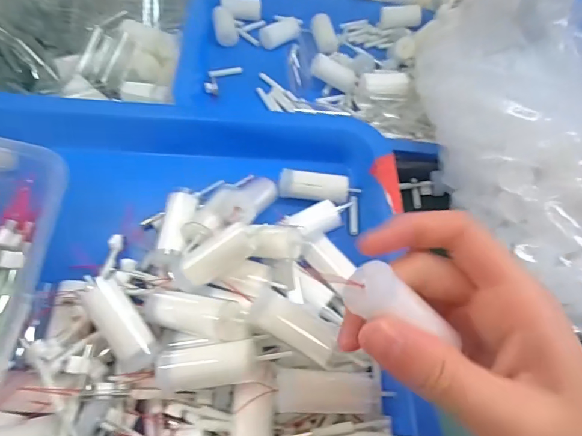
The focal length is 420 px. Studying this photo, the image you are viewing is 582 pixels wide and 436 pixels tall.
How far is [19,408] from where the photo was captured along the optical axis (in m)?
0.208

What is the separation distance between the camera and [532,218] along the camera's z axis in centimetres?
25.9

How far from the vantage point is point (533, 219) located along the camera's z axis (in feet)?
0.849

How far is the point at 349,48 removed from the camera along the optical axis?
435mm

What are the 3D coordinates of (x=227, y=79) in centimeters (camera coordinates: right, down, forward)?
(-5.7, -12.5, 38.0)

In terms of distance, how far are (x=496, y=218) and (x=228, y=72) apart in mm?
257

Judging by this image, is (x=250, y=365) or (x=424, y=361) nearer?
(x=424, y=361)

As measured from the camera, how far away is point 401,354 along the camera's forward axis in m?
0.142

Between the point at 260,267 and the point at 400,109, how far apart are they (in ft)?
0.718

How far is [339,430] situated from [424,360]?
0.101 meters

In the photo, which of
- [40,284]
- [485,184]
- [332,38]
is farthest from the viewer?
[332,38]

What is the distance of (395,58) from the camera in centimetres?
40.9

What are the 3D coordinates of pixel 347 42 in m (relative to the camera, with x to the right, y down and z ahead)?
(0.059, -0.184, 0.441)

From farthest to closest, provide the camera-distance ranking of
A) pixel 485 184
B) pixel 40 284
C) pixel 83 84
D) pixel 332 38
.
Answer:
1. pixel 332 38
2. pixel 83 84
3. pixel 485 184
4. pixel 40 284

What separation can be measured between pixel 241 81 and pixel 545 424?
0.337 metres

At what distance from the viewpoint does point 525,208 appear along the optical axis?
0.858 feet

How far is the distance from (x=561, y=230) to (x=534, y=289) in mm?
129

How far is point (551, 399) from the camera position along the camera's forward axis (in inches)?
5.36

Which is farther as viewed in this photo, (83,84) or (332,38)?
(332,38)

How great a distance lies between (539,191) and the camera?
0.843 feet

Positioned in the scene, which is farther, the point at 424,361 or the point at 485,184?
the point at 485,184

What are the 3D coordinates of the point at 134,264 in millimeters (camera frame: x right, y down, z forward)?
(-99, 29, 267)
